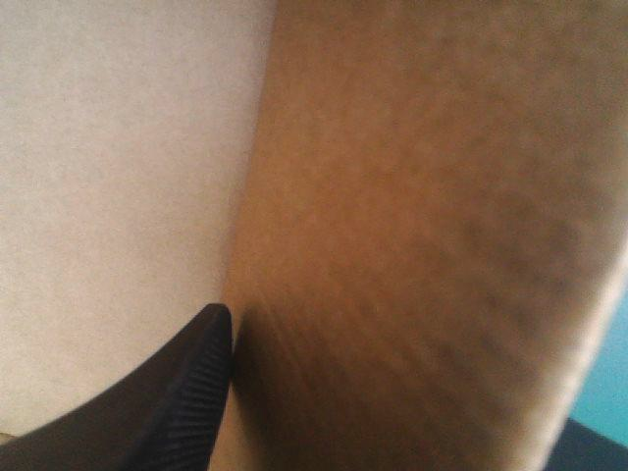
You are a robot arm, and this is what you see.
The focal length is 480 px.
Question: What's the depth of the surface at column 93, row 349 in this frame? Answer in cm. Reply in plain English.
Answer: It's 16.7 centimeters away.

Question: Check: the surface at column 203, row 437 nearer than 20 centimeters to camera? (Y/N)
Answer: Y

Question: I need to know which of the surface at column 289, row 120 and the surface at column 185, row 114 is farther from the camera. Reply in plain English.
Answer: The surface at column 185, row 114, it's more distant.

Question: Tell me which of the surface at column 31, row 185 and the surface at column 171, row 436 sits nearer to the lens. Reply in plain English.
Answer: The surface at column 171, row 436 is the nearer one.

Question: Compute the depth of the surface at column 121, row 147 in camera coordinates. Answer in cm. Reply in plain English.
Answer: Estimated at 14.3 centimeters.

